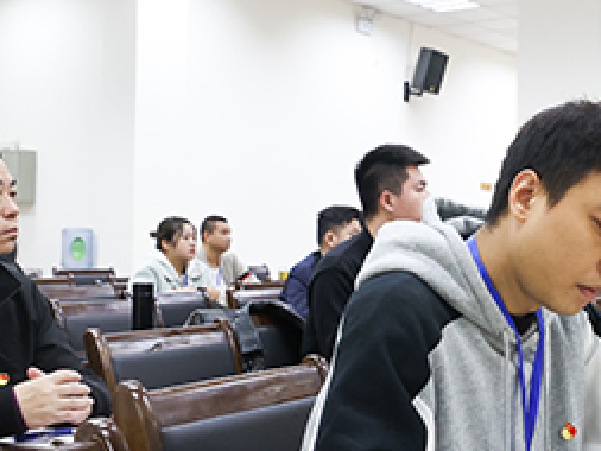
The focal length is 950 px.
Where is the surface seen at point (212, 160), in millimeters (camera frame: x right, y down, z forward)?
(-746, -569, 8599)

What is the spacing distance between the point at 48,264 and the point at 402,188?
645cm

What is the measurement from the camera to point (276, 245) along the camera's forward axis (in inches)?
359

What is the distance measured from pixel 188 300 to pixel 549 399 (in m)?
3.06

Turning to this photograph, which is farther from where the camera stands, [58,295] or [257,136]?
[257,136]

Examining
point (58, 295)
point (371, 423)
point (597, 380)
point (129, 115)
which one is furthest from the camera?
point (129, 115)

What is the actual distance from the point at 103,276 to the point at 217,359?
4727 millimetres

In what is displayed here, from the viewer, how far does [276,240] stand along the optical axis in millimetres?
9123

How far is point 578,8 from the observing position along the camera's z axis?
17.4ft

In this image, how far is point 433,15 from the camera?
9902 millimetres

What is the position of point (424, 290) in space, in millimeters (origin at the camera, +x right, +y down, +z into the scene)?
(139, 73, 1065)

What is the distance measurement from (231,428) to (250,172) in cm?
757

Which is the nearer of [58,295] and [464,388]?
[464,388]

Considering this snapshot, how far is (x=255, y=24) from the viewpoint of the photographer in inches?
349

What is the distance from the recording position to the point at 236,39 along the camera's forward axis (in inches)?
344

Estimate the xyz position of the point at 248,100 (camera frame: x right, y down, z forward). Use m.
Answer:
(-0.45, -1.13, 8.84)

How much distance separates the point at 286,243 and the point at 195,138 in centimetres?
141

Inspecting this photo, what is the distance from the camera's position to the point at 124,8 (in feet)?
26.2

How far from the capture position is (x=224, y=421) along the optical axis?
136 centimetres

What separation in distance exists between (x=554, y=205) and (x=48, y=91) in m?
8.23

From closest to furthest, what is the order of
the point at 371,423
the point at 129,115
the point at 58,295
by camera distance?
the point at 371,423
the point at 58,295
the point at 129,115

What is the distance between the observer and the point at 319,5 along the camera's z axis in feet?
30.8

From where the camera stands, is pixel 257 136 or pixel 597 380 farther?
pixel 257 136
